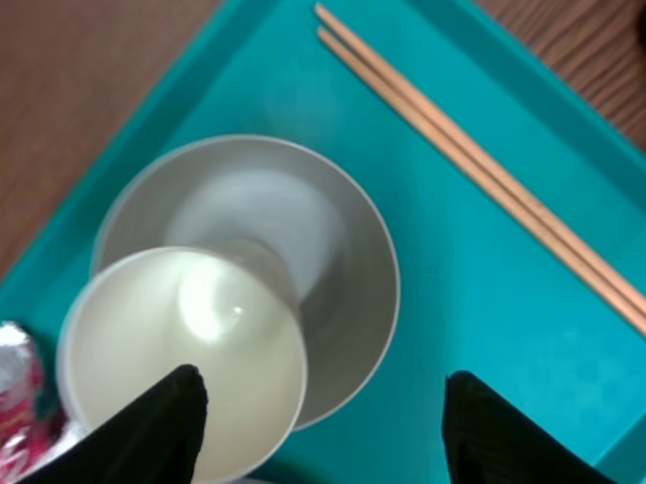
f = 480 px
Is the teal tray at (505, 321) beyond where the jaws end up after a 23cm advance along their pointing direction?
Nope.
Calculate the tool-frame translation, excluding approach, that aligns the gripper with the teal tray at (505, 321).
Right: 9cm, then down: 8cm.
